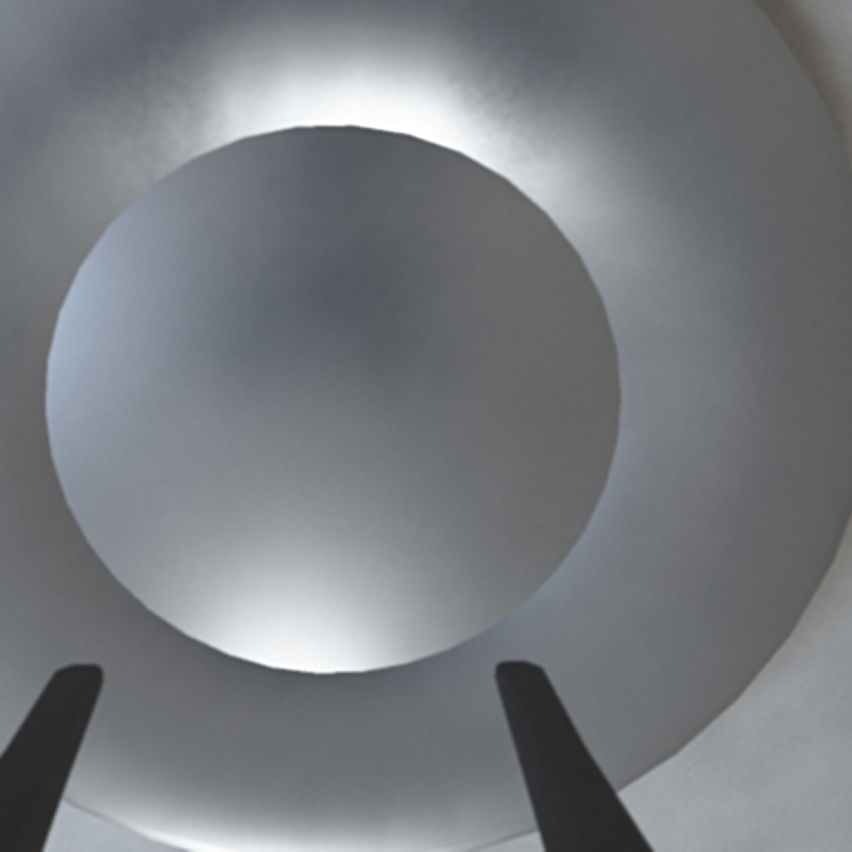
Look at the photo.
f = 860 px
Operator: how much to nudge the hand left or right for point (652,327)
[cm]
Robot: right by 6.6
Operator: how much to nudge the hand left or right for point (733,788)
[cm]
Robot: right by 10.1
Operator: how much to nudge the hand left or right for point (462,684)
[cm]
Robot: right by 3.4
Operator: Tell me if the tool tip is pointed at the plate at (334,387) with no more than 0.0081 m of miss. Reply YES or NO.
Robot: NO
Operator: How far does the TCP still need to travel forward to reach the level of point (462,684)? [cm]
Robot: 6.4
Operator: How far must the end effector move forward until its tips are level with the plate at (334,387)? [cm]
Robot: 6.8
